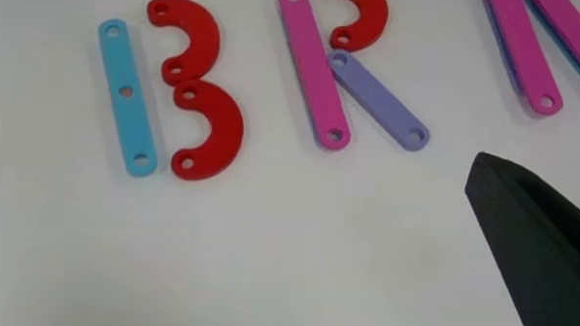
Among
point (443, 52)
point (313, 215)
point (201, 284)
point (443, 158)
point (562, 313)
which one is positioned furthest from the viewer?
point (443, 52)

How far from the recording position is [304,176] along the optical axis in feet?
1.278

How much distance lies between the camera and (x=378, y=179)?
39.4 cm

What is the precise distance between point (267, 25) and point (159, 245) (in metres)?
0.176

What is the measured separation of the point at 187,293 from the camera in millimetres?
346

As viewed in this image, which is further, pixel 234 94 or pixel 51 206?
pixel 234 94

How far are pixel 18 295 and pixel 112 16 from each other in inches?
8.12

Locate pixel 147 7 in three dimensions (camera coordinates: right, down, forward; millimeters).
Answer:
(-102, -110, 439)

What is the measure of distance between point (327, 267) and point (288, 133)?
90 mm

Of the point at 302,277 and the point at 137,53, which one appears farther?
the point at 137,53

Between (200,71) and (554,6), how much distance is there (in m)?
0.240

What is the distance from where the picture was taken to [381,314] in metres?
0.354

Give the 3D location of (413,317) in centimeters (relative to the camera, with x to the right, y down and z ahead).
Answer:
(6.6, 8.6, 35.6)

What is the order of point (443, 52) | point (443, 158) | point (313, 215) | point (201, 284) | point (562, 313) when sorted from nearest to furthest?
point (562, 313) < point (201, 284) < point (313, 215) < point (443, 158) < point (443, 52)

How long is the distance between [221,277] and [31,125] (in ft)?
0.521

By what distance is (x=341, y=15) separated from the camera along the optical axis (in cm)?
45.2

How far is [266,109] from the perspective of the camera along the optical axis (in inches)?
16.12

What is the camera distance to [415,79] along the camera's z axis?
0.432 metres

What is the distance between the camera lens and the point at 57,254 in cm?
34.7

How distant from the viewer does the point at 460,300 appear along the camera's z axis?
0.364m

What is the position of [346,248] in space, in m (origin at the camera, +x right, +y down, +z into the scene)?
(0.031, 0.050, 0.371)

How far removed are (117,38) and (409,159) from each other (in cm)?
20.4

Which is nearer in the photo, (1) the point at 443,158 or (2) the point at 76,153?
(2) the point at 76,153
